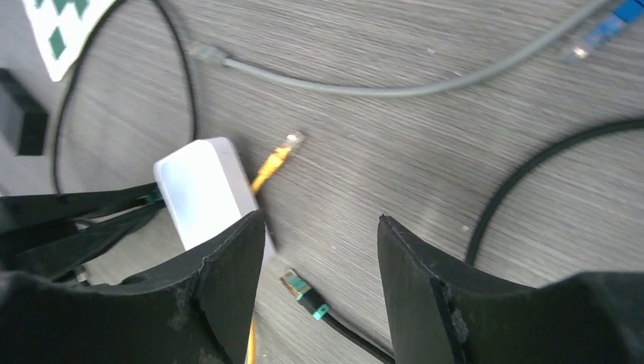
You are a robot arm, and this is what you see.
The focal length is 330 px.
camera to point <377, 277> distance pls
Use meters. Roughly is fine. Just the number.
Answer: 0.23
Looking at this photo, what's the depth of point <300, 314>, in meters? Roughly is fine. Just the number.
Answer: 0.26
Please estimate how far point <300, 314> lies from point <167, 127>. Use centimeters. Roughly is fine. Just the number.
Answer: 22
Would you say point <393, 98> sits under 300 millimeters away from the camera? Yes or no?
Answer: Yes.
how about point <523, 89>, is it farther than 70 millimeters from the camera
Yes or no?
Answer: Yes.
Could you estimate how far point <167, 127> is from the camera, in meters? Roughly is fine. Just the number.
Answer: 0.32
